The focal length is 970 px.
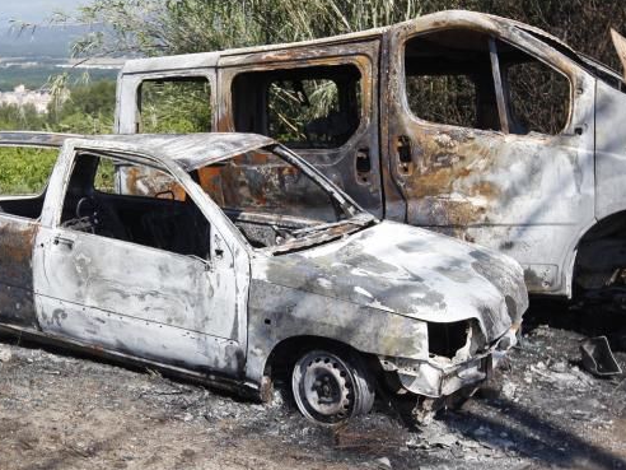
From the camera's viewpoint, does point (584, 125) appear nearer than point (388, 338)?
No

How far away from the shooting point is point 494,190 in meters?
6.26

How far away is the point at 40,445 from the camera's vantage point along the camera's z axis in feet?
14.6

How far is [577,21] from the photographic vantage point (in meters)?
10.1

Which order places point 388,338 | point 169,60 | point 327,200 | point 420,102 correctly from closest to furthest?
point 388,338
point 327,200
point 169,60
point 420,102

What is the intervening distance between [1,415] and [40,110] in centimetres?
1058

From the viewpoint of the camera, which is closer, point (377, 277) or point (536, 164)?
point (377, 277)

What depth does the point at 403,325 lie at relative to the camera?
15.0ft

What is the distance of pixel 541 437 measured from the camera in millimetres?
4988

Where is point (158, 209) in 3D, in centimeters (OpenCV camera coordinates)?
(-99, -16, 612)

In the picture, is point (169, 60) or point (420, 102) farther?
point (420, 102)

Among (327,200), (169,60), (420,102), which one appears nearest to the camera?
(327,200)

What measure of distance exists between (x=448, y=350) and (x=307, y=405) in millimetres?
806

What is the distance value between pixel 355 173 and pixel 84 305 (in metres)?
2.20

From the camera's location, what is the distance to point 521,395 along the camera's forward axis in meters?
5.58

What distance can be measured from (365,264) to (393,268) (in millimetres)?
141

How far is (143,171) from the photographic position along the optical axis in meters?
6.22

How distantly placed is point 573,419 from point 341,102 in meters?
3.00

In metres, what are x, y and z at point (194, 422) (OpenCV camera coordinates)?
(-0.60, 0.95, 4.88)

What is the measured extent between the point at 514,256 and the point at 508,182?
1.52 ft

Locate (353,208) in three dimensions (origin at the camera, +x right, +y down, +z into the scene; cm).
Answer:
(23, -16, 587)

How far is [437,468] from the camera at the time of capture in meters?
4.53

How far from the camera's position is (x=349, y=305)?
15.3 ft
